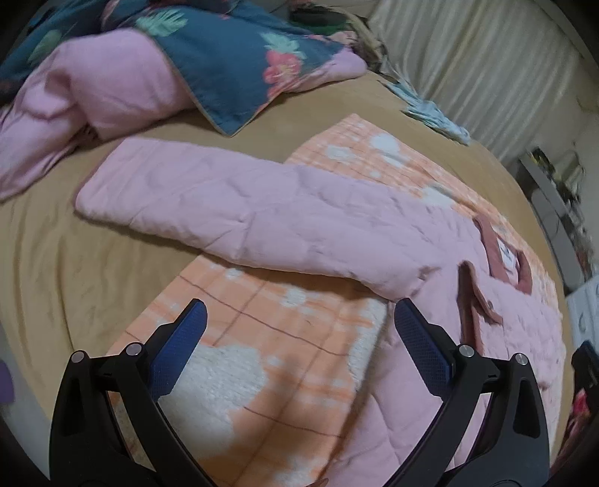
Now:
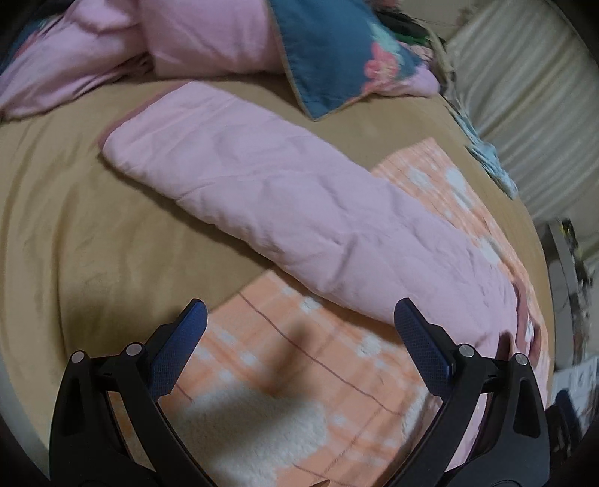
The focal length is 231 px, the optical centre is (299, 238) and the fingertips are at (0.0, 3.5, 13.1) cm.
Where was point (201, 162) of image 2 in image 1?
[139, 195]
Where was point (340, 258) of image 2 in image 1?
[244, 231]
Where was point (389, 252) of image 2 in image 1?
[287, 216]
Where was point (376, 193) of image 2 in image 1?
[283, 176]
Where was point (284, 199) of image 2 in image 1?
[195, 202]
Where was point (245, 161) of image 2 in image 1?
[169, 186]
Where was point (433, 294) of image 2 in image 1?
[338, 239]
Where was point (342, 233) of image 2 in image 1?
[245, 214]
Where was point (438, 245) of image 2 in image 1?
[349, 200]
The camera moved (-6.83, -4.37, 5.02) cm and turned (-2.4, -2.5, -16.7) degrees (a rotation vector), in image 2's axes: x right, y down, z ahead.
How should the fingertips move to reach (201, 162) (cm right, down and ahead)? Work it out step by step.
Match in image 1: (139, 195)
Lens distortion: too large to triangulate
Estimated depth ~ 15.5 cm
Right of the camera ~ -7.3 cm
Down from the camera ~ -5.7 cm
Offset = (right, down, depth) - fingertips = (-7.3, -5.7, 15.5) - (0.0, 3.5, 13.1) = (-7.3, -9.2, 2.4) cm
Between the fingers? no
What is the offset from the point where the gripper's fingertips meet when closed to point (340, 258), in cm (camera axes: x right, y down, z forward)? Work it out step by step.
Match in image 1: (244, 231)
Lens distortion: small
With the camera's turn undone = (244, 231) rotated by (2.4, 2.5, 16.7) degrees = (260, 208)
Parallax in x = 260 - 340 = -80 px
Pixels from centre = 260 - 299 = -39 px
Depth = (focal length * move right - pixels from centre * move ahead) / parallax = (231 * (-6.83) - (-39) * 5.02) / (-80) = (-1577.73 - (-195.78)) / (-80) = -1381.95 / (-80) = 17.3 cm
Right of the camera = (x - centre x) * depth / focal length = (340 - 299) * 17.3 / 231 = 3.1 cm
Down from the camera = (y - centre y) * depth / focal length = (258 - 238) * 17.3 / 231 = 1.5 cm
Offset = (right, down, depth) - fingertips = (3.1, 1.5, 17.3) - (0.0, 3.5, 13.1) = (3.1, -2.0, 4.2) cm
Between the fingers? no
